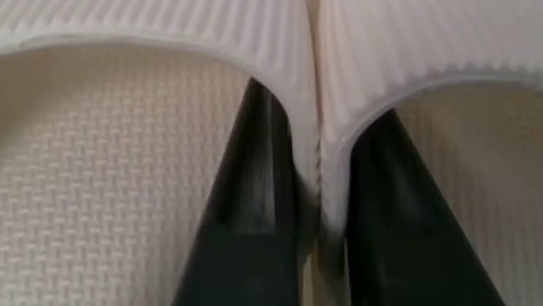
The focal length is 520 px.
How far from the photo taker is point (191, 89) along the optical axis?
0.483 feet

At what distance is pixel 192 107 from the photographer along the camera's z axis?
0.146m

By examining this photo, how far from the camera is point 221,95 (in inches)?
5.70

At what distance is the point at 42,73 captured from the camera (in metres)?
0.139
